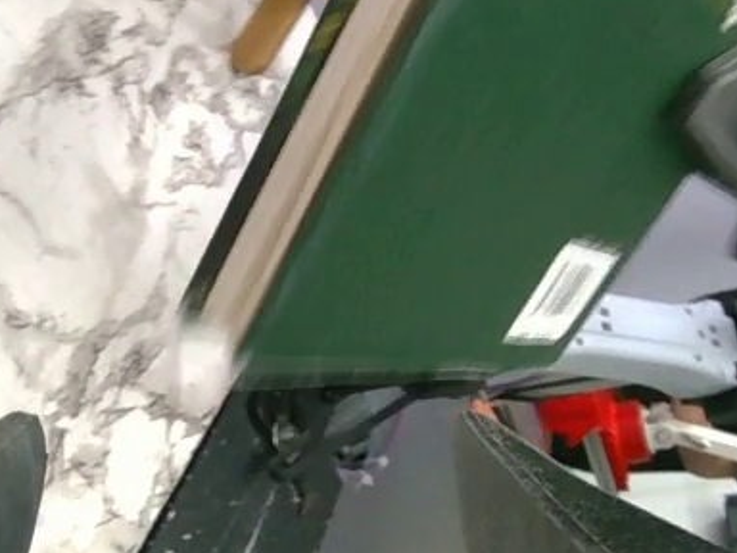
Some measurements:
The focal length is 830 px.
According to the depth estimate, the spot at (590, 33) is 7 in from the camera.
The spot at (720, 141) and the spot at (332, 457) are 15 in apart.
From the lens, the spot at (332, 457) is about 22 in away.
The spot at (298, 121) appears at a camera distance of 6 in.
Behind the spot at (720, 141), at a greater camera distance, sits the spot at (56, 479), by 4 in.
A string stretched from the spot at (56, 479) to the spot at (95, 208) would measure 5 in.
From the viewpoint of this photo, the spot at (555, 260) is 9 in away.
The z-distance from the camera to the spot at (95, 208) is 16 in.
